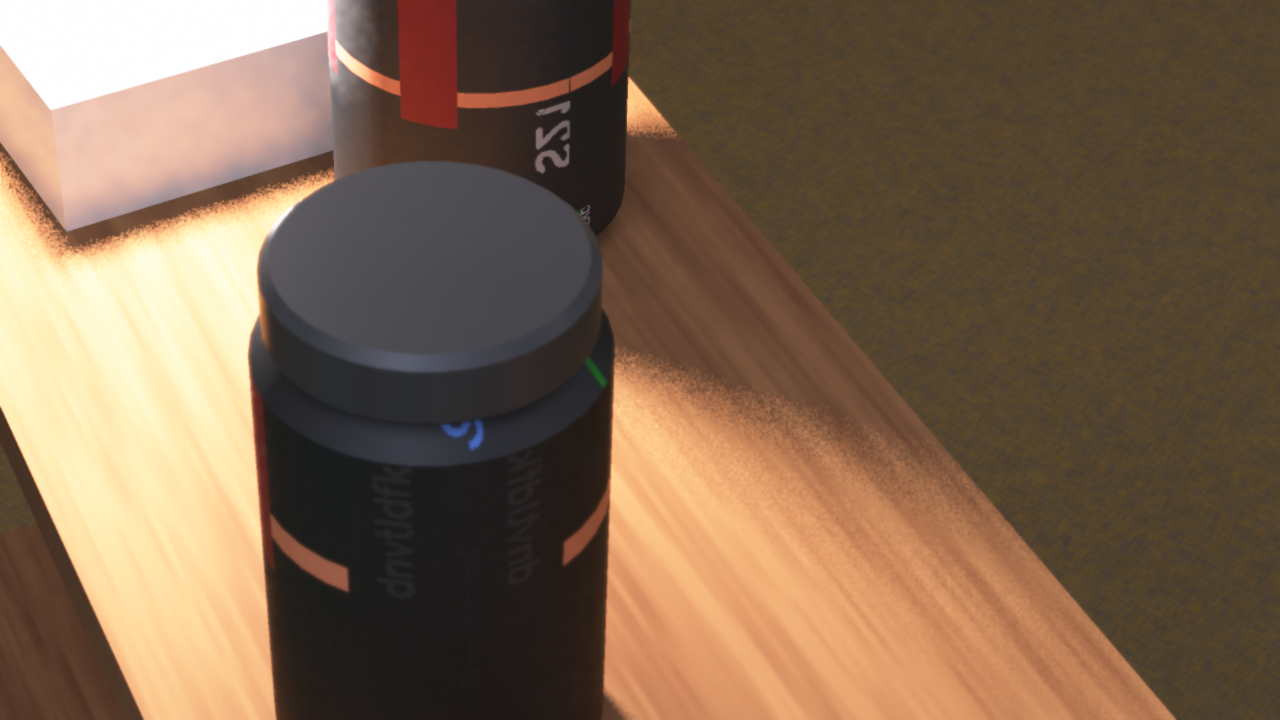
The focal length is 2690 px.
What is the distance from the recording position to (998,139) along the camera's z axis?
2.806 m

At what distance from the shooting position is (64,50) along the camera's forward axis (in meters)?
0.647

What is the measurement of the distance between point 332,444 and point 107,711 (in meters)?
0.398

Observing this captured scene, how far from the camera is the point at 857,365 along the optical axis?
61.9 cm

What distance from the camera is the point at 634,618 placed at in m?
0.553

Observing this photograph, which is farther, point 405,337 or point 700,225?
point 700,225

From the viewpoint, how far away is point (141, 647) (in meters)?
0.542

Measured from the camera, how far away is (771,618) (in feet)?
1.817

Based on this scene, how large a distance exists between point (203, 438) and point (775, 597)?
0.434 ft

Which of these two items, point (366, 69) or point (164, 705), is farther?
point (366, 69)

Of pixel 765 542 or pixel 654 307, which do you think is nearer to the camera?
pixel 765 542

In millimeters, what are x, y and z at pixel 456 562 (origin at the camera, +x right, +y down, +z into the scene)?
(-31, 34, 459)

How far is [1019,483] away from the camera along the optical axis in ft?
7.830

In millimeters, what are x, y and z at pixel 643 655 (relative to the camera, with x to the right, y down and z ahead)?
(1, 60, 545)

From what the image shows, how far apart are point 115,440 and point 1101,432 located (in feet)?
6.332

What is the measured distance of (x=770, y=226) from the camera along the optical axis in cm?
267.4

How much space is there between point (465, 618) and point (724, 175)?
2.287 m
